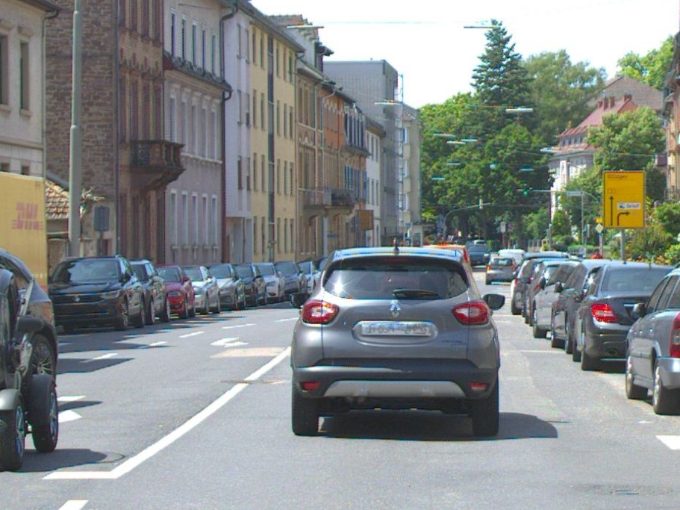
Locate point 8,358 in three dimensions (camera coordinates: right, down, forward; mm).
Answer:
(-2336, 726, 18112)

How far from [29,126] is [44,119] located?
6.25ft

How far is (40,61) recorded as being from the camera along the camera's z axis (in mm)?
66472

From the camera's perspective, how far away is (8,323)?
18884 millimetres

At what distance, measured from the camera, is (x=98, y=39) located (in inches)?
2845

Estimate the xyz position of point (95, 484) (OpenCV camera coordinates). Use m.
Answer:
(-1.60, 1.49, 16.76)

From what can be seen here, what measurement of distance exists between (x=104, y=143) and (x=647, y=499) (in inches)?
2258

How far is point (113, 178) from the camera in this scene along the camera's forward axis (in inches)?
3145

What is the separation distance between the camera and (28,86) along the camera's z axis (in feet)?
216

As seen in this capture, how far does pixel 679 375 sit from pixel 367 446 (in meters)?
5.23

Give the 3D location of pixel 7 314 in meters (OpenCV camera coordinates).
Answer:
(-2.41, 0.43, 18.65)

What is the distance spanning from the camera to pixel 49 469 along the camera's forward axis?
1796cm

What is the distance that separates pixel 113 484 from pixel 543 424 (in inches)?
285

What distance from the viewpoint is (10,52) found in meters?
63.6

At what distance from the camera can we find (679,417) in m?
24.1

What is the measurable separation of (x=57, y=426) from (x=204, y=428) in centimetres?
286

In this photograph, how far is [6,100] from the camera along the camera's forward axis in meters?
62.5

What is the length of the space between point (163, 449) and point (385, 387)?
78.7 inches
